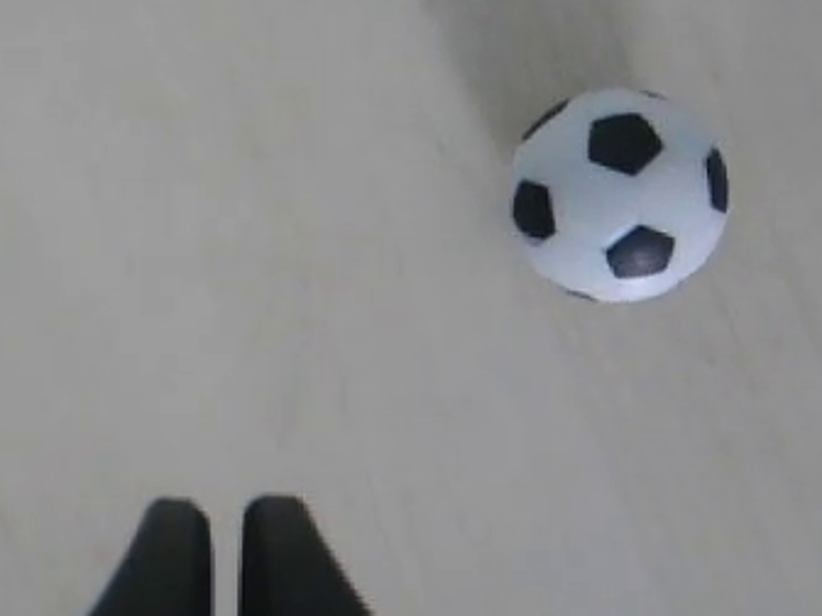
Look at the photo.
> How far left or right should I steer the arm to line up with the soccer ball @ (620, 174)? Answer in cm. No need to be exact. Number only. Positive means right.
6
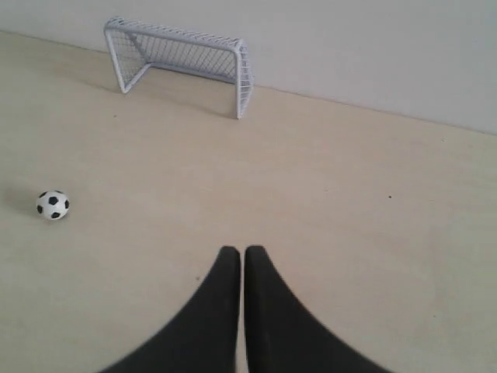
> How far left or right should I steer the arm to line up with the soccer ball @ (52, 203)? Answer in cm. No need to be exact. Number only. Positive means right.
-22
